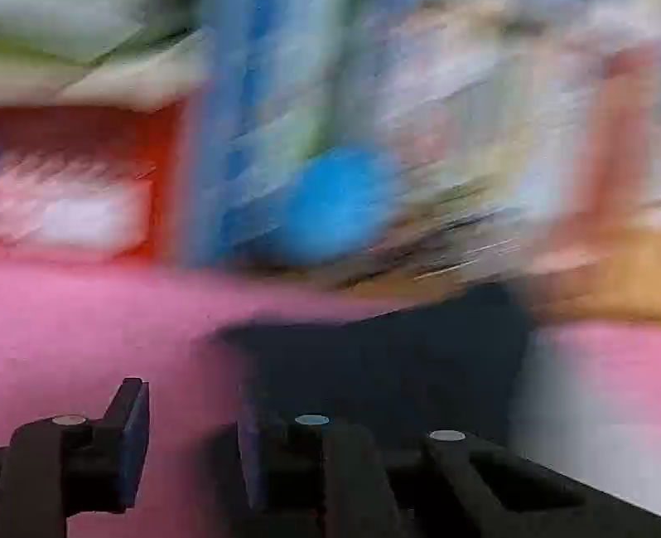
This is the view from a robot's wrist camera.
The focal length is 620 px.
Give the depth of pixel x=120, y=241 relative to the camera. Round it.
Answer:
37cm
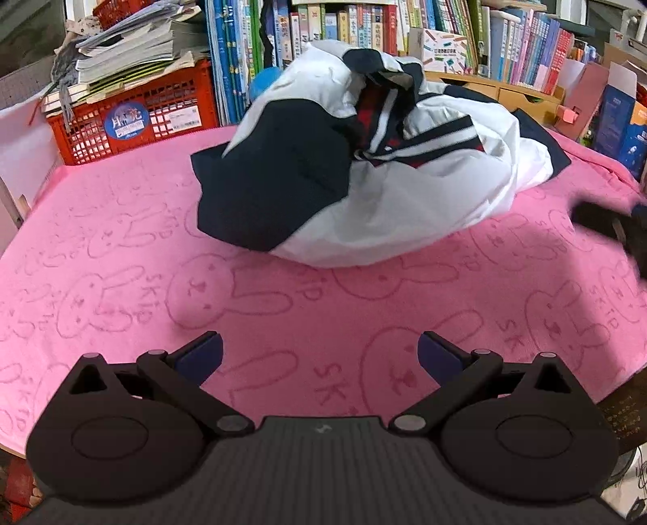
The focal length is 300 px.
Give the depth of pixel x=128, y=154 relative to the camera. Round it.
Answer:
44cm
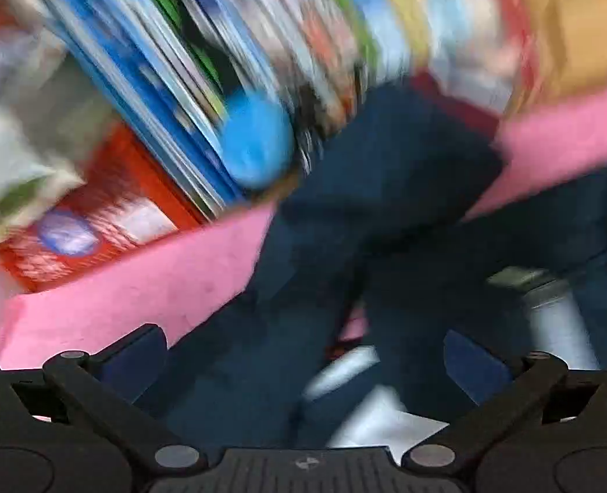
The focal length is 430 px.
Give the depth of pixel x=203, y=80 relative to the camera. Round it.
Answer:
35cm
